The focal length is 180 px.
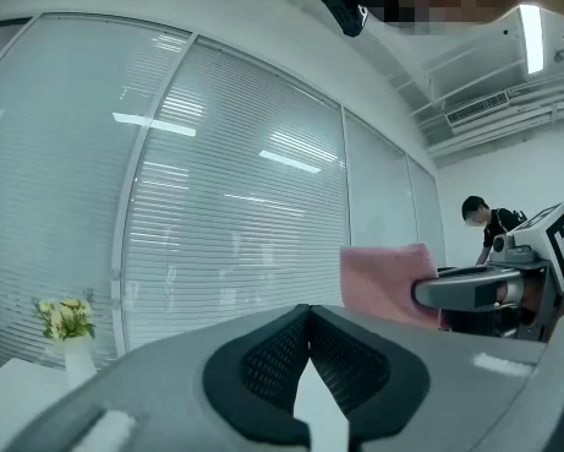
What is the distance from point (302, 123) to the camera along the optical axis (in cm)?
102.3

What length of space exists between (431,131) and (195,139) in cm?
351.2

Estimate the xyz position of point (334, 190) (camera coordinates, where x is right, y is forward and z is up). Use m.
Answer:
(0.315, 1.066, 0.215)

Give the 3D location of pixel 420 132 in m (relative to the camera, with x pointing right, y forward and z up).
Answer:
(2.148, 2.226, 1.481)

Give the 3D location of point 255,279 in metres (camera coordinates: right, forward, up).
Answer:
(-0.115, 0.764, -0.226)

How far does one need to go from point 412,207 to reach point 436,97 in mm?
1806

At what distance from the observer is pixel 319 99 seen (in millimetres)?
1136

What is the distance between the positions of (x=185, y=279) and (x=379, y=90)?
2.57 meters

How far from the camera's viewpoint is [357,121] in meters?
1.32

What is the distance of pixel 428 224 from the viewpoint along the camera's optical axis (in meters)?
1.82

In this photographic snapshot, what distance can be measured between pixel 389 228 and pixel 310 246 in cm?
81.7

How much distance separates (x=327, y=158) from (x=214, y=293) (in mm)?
951

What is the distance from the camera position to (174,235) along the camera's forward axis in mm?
644

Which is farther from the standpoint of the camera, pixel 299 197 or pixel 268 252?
pixel 299 197

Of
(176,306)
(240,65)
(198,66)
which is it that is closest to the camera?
(176,306)

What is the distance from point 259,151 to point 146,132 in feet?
1.67

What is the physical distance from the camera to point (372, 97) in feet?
5.05

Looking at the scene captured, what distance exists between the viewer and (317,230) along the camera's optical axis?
95.6 cm

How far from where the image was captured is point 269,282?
0.79 m

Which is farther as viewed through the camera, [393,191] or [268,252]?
[393,191]

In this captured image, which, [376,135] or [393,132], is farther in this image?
[393,132]

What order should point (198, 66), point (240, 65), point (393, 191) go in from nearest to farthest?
point (198, 66)
point (240, 65)
point (393, 191)

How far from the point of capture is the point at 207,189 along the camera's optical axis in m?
0.72
